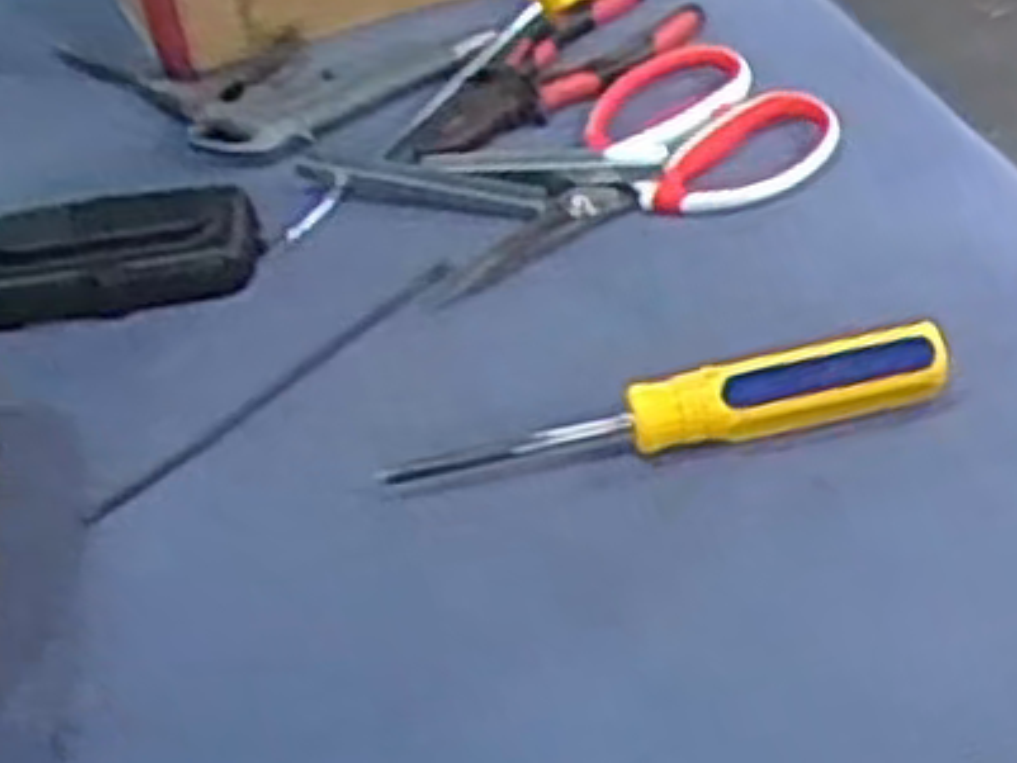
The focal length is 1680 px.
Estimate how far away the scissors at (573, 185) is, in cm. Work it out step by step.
Edges: (429, 276), (842, 129)
Physical size parallel to the image plane ≈ 18.0 cm
Size in the image = √((842 - 429)² + (276 - 129)²) = 438 px
Distance = focal length · physical size / size in the image = 1680 · 18.0 / 438 = 69.0 cm
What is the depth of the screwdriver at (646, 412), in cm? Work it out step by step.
Edges: (378, 478), (950, 358)
Physical size parallel to the image plane ≈ 20.1 cm
Size in the image = √((950 - 378)² + (478 - 358)²) = 584 px
Distance = focal length · physical size / size in the image = 1680 · 20.1 / 584 = 57.8 cm
